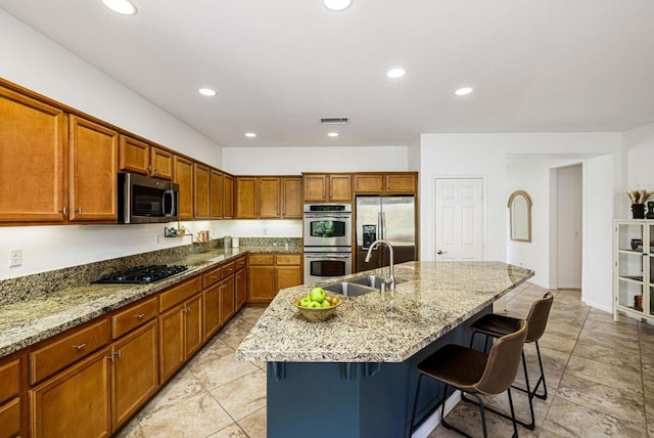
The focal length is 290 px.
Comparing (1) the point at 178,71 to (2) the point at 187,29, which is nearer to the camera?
(2) the point at 187,29

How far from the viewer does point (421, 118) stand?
3.70 meters

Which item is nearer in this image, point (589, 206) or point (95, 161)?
point (95, 161)

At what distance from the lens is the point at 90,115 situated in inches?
86.4

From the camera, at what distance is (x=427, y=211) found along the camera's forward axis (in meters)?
4.42

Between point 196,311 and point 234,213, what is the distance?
2.26m

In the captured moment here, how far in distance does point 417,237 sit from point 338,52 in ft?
9.98

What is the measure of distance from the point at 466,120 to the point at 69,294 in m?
4.43

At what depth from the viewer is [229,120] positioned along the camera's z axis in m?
3.76

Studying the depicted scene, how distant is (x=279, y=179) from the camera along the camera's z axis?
16.3 feet

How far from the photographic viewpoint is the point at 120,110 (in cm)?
271

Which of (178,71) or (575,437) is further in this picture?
(178,71)

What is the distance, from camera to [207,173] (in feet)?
12.9

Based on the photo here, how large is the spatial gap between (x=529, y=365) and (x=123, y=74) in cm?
474

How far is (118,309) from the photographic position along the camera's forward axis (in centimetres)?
186

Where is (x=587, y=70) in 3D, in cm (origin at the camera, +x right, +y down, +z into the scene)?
(225, -129, 248)

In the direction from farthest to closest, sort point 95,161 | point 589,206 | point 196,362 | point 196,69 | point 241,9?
point 589,206 > point 196,362 > point 196,69 > point 95,161 > point 241,9

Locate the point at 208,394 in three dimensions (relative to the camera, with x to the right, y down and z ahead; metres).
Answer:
(-1.01, 1.50, 2.45)

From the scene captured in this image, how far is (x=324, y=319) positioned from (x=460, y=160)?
3812 mm

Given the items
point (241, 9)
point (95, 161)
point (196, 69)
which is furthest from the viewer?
point (196, 69)

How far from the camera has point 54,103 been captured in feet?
5.70

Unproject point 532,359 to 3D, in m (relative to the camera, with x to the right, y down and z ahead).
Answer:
(2.15, 1.47, 2.99)

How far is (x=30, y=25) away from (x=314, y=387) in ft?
9.49
